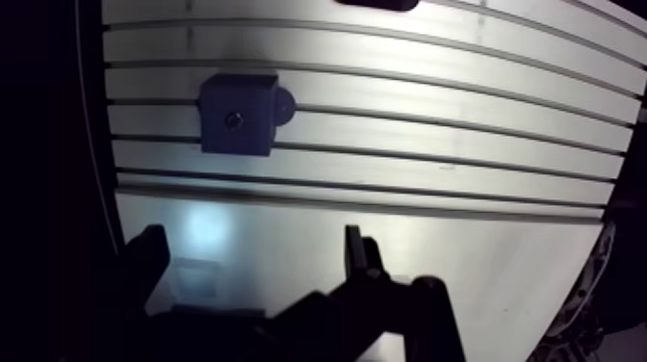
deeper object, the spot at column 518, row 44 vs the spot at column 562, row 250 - The spot at column 562, row 250.
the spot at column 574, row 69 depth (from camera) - 0.399 m.
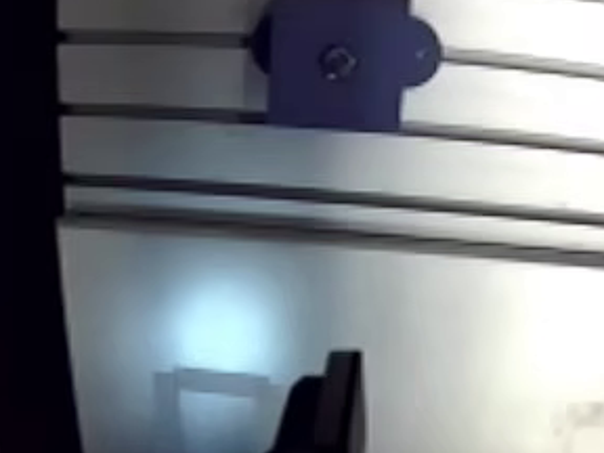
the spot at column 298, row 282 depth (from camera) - 0.549 m.
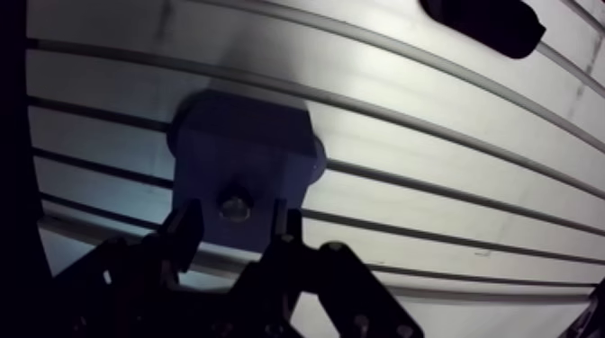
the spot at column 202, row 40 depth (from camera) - 0.210 m.
